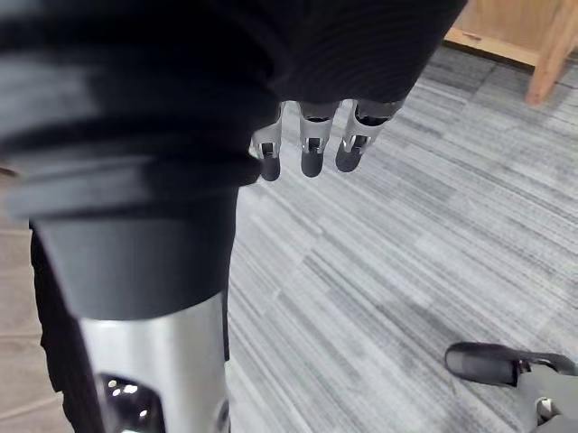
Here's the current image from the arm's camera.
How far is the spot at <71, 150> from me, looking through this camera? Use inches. around 1.7in
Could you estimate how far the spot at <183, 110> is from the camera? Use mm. around 46mm
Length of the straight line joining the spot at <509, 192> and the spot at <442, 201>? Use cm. around 11.5cm
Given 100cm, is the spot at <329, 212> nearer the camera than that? yes
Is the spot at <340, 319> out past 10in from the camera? yes
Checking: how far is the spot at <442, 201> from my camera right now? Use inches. around 23.0in
